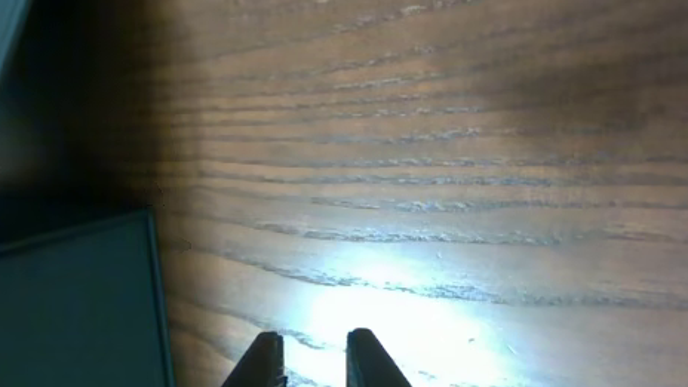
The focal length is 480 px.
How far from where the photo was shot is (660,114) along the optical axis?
4.68 inches

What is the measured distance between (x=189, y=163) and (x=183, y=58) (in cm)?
4.0

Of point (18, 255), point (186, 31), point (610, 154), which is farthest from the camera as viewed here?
point (186, 31)

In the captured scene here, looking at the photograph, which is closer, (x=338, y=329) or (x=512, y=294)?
(x=512, y=294)

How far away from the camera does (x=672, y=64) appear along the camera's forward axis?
0.381 feet

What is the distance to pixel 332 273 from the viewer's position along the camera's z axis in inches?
6.56

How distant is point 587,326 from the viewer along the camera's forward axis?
0.135 metres

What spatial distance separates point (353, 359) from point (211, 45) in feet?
0.431

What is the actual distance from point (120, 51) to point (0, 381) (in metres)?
0.129

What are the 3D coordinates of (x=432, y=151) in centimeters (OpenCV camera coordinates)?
(2.6, -1.2, 14.4)

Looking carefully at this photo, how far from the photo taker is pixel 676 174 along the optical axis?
0.393 ft

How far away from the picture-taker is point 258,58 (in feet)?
0.537

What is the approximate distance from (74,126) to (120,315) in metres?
0.091

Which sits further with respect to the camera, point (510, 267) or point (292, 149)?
point (292, 149)

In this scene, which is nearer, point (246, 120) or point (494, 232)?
point (494, 232)

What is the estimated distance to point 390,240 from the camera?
15.5 cm

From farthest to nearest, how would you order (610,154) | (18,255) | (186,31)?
(186,31) → (18,255) → (610,154)

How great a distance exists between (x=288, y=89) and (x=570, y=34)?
8.4 centimetres

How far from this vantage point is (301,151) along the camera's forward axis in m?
0.163

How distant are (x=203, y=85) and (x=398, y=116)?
0.076 metres

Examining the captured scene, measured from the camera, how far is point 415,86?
5.61 inches

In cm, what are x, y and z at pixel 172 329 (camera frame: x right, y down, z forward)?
(-7.6, 6.1, 20.8)

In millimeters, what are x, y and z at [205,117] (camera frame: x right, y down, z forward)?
(-52, -29, 178)
